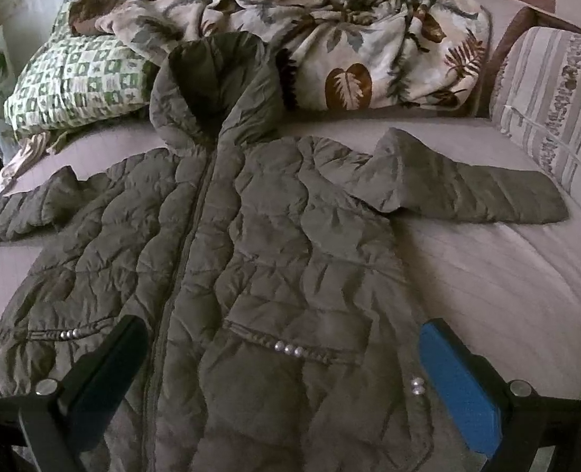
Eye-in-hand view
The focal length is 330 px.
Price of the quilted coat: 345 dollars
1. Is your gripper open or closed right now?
My gripper is open, with its fingers wide apart.
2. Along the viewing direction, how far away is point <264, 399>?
257 mm
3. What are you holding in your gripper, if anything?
I'm not holding anything between my fingers.
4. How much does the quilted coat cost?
The quilted coat costs 345 dollars.
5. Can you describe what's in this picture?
A dark quilted coat with a high collar is spread out on a pale surface, with patterned fabric and cushions behind it and my two gripper fingers in the foreground.
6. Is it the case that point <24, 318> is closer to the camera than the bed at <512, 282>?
Yes
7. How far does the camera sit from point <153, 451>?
220 mm
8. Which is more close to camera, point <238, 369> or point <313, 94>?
Point <238, 369>
